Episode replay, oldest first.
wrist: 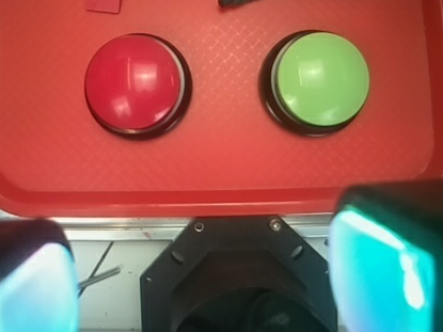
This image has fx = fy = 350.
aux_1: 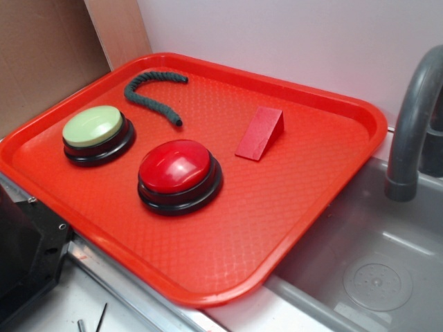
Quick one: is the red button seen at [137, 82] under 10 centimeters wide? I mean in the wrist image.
yes
